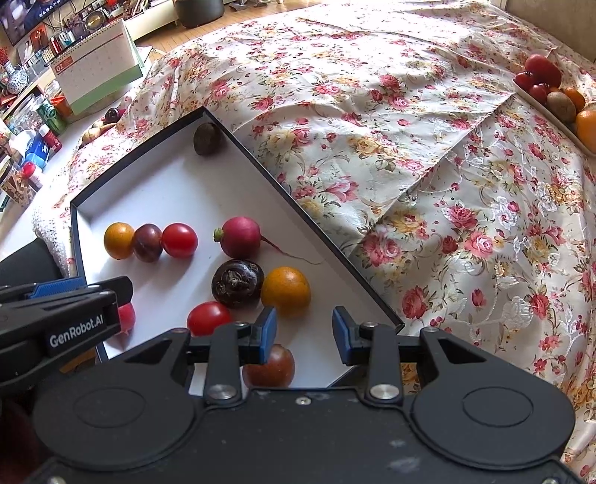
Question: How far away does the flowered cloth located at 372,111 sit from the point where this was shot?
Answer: ~29.2 centimetres

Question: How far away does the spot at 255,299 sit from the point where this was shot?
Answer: ~21.2 centimetres

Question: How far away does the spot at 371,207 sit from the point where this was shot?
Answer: ~22.4 centimetres

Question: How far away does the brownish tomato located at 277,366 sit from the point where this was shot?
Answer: ~17.3 centimetres

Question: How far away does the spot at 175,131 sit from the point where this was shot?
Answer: ~29.5 centimetres

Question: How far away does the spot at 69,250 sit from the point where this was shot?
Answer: ~22.3 centimetres

